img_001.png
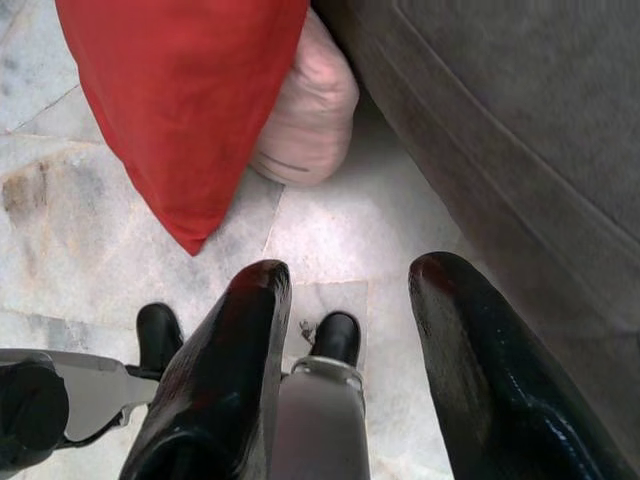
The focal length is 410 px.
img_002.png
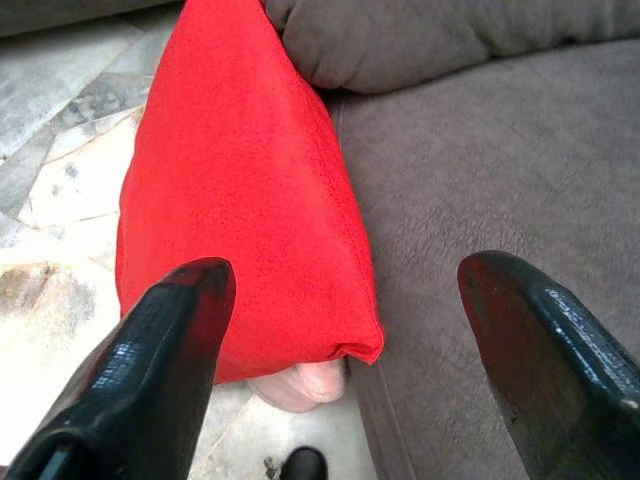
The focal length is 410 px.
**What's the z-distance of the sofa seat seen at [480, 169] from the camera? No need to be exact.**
about 29 centimeters

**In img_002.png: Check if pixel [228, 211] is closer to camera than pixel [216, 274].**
no

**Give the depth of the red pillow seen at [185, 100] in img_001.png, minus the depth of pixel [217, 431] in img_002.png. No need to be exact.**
-26 centimeters

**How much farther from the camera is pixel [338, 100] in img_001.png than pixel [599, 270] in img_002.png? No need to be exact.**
13 centimeters

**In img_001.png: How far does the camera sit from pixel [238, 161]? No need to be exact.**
about 47 centimeters

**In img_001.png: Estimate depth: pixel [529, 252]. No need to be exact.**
about 29 centimeters

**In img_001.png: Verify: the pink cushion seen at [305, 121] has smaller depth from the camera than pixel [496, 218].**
no

